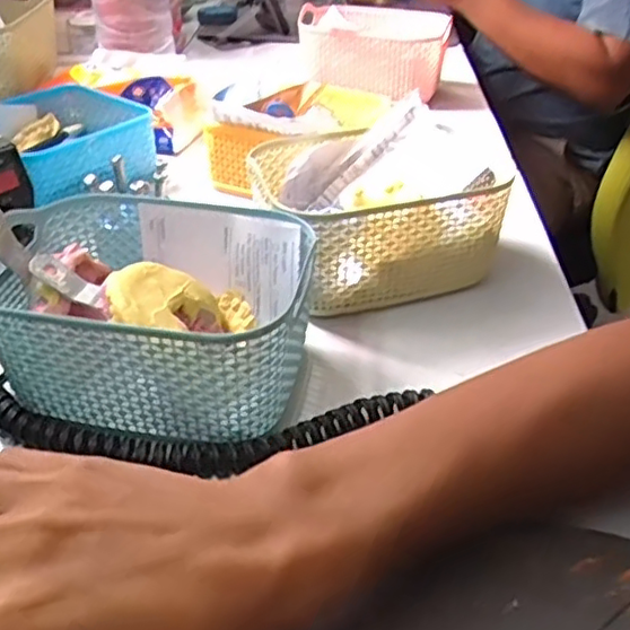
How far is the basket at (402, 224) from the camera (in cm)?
49.1
